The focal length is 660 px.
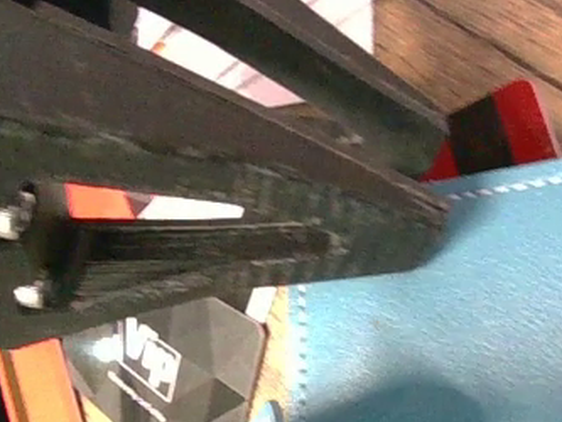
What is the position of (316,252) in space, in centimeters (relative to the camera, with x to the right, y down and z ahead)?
(0.6, 0.7, 10.6)

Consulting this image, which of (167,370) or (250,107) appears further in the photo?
(167,370)

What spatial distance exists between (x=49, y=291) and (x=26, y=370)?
0.152 meters

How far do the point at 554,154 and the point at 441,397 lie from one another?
0.148ft

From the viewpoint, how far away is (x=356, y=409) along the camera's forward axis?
0.371 feet

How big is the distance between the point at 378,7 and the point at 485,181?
0.173ft

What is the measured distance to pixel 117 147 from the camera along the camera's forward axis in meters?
0.076

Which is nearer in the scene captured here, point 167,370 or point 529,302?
point 529,302

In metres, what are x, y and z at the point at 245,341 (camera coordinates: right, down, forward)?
(-0.009, 0.032, 0.161)

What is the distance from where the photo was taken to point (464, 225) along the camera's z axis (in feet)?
0.344

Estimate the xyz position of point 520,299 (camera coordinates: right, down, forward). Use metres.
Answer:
(0.035, 0.013, 0.097)

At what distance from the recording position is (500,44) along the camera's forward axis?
0.120m

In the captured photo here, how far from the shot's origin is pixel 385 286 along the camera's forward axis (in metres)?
0.114

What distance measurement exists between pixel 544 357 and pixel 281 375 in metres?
0.073

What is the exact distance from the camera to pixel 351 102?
0.353ft

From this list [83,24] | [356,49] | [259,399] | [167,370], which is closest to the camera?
[83,24]

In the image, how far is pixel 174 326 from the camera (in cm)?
17.9

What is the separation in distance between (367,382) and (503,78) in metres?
0.059

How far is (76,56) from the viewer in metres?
0.077

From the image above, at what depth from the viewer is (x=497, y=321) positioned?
0.324ft

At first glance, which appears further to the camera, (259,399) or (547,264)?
(259,399)

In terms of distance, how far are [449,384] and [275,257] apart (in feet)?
0.111

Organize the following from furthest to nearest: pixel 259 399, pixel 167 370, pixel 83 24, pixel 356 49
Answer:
pixel 167 370, pixel 259 399, pixel 356 49, pixel 83 24
